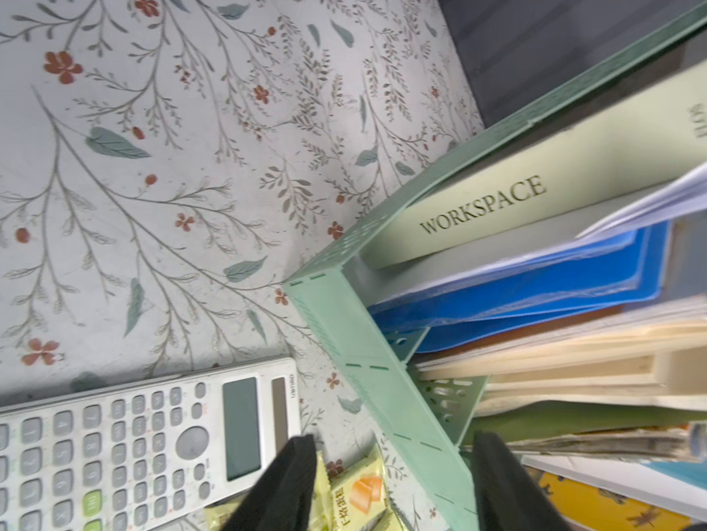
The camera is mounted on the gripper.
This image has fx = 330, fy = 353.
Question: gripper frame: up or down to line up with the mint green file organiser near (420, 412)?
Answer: down

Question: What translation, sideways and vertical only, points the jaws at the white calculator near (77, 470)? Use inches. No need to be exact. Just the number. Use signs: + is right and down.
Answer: (-7, 3)

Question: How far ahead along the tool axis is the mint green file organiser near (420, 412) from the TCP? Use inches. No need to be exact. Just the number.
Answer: 4

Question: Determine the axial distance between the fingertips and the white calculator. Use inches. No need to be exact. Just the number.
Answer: 2

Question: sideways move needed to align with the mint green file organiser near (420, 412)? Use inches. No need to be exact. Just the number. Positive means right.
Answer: 1

